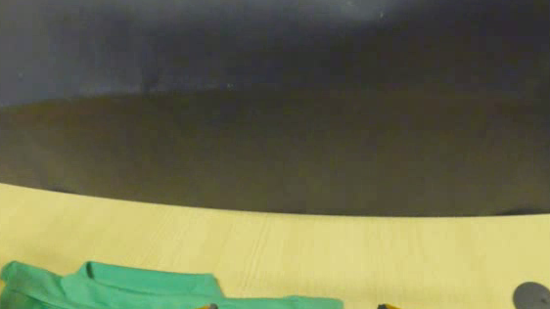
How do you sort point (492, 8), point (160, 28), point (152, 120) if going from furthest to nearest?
point (152, 120) > point (160, 28) > point (492, 8)

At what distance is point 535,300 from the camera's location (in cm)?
19.4

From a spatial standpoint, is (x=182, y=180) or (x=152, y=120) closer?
(x=152, y=120)

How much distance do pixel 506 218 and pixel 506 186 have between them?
69 millimetres

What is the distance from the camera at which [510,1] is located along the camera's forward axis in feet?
0.52

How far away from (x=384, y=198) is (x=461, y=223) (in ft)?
0.36

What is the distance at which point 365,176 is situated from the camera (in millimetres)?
299

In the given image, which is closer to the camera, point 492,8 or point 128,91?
point 492,8

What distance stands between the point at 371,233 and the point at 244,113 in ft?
0.64

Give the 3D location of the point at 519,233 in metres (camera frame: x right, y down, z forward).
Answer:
(0.293, 0.102, 0.280)

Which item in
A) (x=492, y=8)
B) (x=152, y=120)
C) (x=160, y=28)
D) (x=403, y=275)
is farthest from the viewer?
(x=152, y=120)

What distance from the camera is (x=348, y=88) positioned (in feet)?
0.78

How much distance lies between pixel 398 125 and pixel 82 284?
0.36m

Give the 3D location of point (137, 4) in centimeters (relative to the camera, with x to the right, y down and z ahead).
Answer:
(-12.1, -15.0, 22.4)

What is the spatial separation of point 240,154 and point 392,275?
19.9 cm

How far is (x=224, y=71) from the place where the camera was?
9.65 inches

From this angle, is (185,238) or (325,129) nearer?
(325,129)

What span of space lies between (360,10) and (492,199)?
0.904ft

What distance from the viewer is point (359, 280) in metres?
0.26

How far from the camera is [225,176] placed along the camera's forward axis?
330 mm

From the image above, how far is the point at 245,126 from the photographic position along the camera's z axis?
280 mm

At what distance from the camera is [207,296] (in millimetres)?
250

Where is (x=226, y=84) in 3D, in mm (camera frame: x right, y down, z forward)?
(-41, -66, 252)
